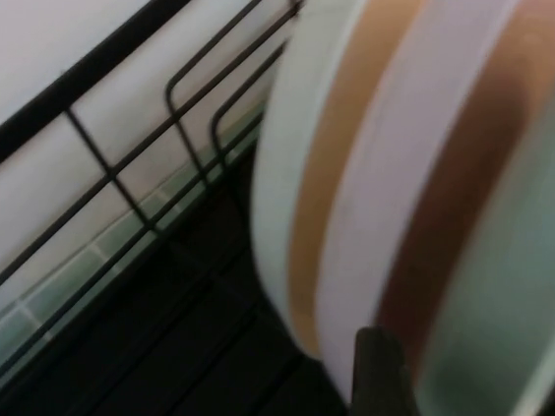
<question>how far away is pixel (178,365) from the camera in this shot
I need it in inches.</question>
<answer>About 11.8 in.</answer>
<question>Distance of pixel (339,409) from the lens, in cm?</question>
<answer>About 27.6 cm.</answer>
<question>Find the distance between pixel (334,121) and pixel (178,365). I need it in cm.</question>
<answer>About 20.7 cm.</answer>
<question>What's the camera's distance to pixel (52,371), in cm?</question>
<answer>About 31.0 cm.</answer>
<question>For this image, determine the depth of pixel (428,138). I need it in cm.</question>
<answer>About 11.1 cm.</answer>
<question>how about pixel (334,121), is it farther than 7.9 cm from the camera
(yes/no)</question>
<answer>Yes.</answer>
